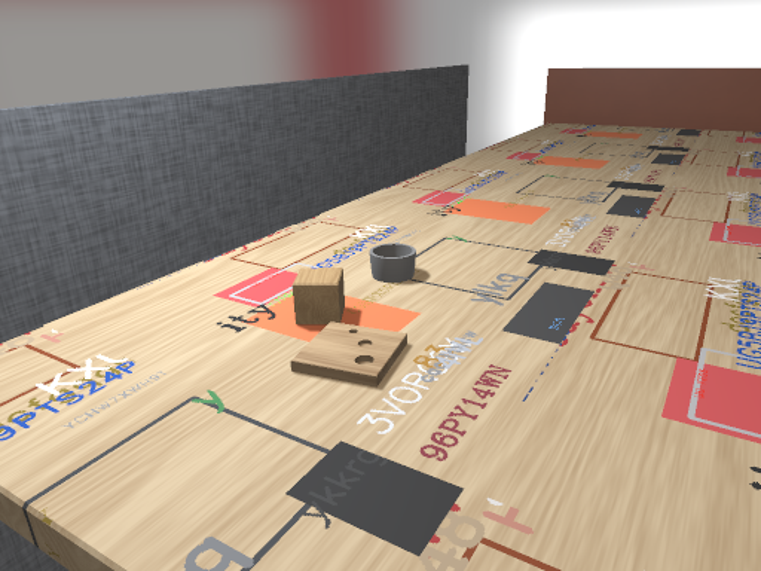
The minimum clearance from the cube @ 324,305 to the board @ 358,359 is 0.010 metres.
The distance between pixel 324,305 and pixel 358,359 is 0.074 metres.
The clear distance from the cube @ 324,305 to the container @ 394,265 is 0.062 metres.
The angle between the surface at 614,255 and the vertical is 90°.
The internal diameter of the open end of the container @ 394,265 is 0.039 metres.
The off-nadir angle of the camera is 67°.
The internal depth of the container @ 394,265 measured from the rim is 0.020 metres.
